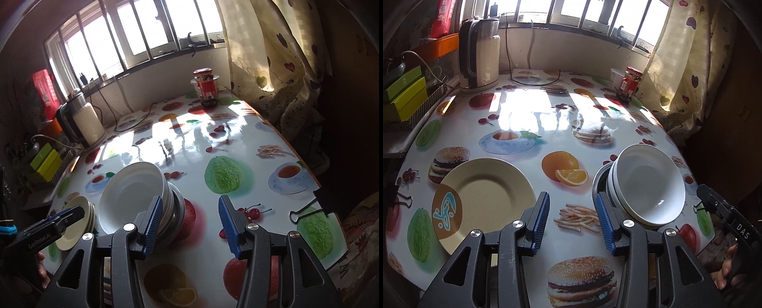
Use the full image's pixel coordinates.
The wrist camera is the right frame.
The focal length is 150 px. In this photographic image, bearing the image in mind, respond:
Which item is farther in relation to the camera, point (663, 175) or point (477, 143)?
point (477, 143)

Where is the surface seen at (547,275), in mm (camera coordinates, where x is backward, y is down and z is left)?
(-136, 144, 30)

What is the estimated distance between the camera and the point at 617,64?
23.06 inches

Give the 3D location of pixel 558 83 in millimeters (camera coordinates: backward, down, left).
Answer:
(-472, -268, 45)

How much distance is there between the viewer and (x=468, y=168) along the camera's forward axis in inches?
6.76

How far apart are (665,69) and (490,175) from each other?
0.75 meters

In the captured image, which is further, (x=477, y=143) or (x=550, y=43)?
(x=550, y=43)

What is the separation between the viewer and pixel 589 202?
0.22 metres

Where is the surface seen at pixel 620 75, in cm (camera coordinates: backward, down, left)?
(-47.0, -32.2, -19.0)

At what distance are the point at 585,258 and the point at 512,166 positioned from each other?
16.1cm

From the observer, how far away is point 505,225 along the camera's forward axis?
14.8 centimetres

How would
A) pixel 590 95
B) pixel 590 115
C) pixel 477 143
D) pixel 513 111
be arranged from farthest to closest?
1. pixel 590 95
2. pixel 590 115
3. pixel 513 111
4. pixel 477 143

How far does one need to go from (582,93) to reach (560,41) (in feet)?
0.97

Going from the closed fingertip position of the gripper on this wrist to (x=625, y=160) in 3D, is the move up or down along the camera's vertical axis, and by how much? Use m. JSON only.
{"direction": "up", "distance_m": 0.032}

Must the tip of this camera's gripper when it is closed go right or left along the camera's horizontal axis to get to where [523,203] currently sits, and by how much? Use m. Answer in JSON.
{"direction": "left", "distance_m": 0.058}

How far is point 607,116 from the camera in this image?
390 mm

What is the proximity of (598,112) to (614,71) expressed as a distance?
0.888 feet

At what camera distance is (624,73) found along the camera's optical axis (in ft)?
1.41

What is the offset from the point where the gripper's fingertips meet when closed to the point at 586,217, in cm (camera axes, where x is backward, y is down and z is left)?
(-6.9, 5.1, -2.2)

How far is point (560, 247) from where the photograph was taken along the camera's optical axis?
0.540 feet

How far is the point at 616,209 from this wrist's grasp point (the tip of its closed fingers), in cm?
4.9

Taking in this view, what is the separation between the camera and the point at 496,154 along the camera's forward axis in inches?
9.15

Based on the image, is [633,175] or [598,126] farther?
[598,126]

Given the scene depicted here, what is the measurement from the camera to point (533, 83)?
0.44 meters

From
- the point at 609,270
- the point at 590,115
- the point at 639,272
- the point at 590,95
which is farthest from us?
the point at 590,95

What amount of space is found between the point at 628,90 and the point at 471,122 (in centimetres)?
50.0

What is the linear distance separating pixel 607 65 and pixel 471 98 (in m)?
0.60
